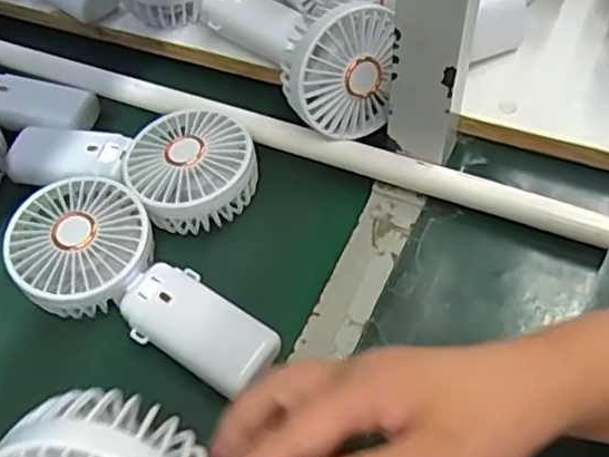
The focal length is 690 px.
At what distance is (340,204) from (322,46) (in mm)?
106

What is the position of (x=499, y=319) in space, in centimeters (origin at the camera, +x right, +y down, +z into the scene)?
(11.2, 5.2, 40.5)

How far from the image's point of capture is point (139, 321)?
1.317ft

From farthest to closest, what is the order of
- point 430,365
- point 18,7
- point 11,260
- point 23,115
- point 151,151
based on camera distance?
point 18,7 > point 23,115 > point 151,151 > point 11,260 > point 430,365

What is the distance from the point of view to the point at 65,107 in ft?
1.69

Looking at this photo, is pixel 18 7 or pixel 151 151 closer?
pixel 151 151

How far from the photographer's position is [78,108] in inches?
20.40

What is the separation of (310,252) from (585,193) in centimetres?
19.3

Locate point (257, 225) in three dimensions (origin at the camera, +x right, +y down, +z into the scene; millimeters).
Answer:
(-32, -2, 465)

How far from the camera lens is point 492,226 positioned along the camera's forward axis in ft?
1.46

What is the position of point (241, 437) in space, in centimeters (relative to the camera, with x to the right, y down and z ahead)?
(-2.8, 9.3, 30.7)

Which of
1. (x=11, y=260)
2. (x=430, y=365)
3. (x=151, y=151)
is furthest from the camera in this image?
(x=151, y=151)

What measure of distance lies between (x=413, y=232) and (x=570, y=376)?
179 millimetres

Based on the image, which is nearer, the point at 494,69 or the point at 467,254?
the point at 467,254

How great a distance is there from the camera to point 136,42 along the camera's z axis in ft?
1.84

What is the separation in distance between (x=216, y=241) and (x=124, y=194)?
0.07 m

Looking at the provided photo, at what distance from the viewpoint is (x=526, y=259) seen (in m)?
0.43

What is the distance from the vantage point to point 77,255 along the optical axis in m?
0.41

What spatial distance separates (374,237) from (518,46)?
0.19 m

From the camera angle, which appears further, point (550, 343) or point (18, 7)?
point (18, 7)

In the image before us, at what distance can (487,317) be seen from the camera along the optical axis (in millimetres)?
406

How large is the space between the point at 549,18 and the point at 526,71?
6.5cm

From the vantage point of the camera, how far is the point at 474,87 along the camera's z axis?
0.49 m
